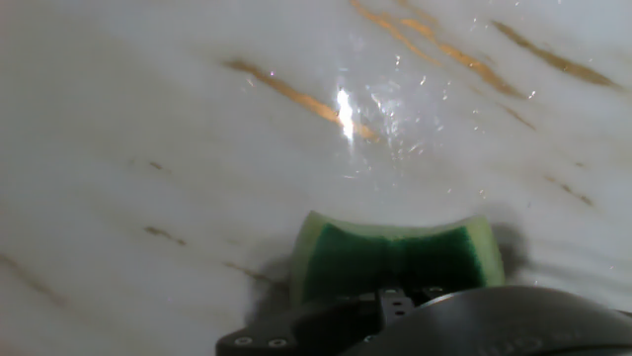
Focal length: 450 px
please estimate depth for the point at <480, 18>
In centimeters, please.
Approx. 23.4 centimeters
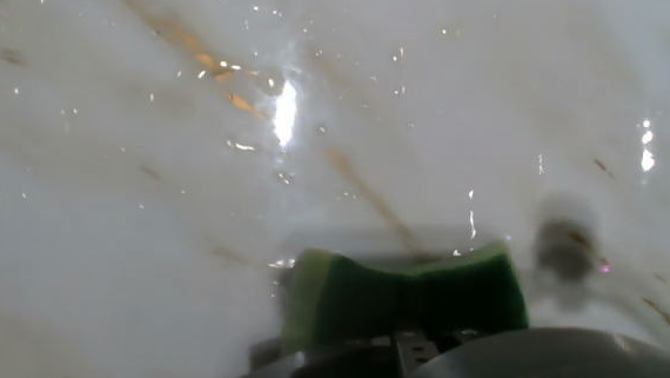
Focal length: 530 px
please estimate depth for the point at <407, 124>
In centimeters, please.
Approx. 23.1 centimeters
